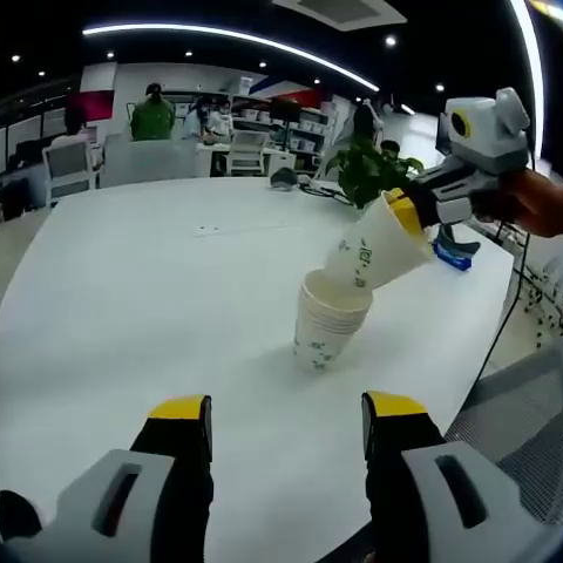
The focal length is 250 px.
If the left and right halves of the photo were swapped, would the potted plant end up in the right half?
no
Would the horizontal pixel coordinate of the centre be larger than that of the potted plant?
no
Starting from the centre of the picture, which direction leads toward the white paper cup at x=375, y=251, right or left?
right
